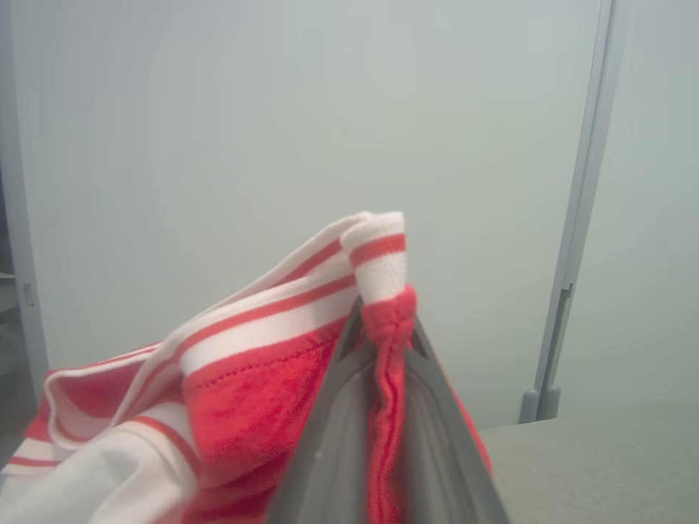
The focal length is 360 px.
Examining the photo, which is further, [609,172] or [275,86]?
[609,172]

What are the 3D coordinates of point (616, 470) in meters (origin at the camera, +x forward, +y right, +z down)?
(0.375, 0.317, 0.249)

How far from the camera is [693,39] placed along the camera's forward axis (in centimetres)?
66.3

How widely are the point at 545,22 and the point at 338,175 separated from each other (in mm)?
462

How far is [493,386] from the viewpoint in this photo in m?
0.770

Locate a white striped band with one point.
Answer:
[257,331]

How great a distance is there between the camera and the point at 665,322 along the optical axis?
0.837 m

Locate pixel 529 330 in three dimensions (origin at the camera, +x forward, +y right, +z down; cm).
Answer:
(76.0, 40.5, 15.5)

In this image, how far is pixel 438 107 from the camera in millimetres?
608

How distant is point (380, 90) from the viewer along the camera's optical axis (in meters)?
0.582

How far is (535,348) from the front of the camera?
0.774 metres

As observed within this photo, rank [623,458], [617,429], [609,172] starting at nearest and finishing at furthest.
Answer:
[623,458] < [617,429] < [609,172]

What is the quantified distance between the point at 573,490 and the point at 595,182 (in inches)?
24.31

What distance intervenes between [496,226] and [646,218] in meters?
0.399

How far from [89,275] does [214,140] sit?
27.3 cm

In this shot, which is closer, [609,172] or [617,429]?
[617,429]

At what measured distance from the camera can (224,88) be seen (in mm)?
538

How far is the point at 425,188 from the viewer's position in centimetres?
63.8
